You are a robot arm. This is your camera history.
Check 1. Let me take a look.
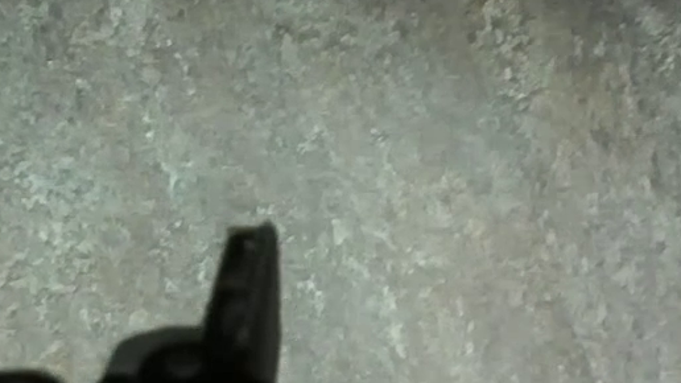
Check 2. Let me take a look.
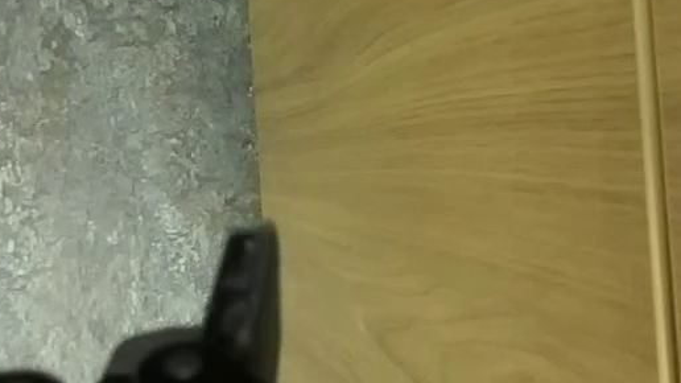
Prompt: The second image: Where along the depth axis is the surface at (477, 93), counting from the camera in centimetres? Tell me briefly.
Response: I'd estimate 34.1 centimetres.

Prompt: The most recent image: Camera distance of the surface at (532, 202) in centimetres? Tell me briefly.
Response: Depth: 30.1 centimetres.

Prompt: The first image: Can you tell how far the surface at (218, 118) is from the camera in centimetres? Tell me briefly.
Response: 90.6 centimetres or so.

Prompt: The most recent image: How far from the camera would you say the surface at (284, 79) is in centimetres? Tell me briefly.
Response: Roughly 66.2 centimetres from the viewpoint.

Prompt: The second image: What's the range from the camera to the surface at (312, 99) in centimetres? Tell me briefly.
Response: Roughly 58.5 centimetres from the viewpoint.

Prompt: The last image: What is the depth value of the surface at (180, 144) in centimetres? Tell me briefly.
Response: 87.1 centimetres.

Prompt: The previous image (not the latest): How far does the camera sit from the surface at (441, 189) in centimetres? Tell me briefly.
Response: The surface at (441, 189) sits about 90.5 centimetres away.

